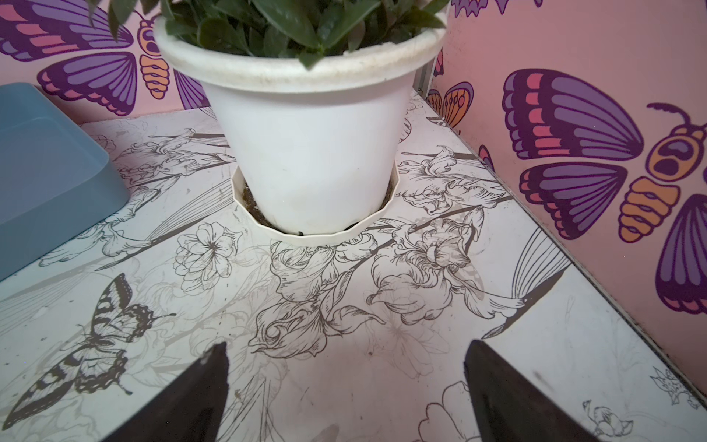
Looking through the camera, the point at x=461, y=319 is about 7.3 in away.
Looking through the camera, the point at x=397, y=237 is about 9.0 in away.
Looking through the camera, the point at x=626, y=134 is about 8.2 in away.
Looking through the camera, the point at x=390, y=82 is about 5.0 in away.
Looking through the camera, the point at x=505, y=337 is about 7.0 in away.
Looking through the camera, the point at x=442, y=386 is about 6.3 in away.
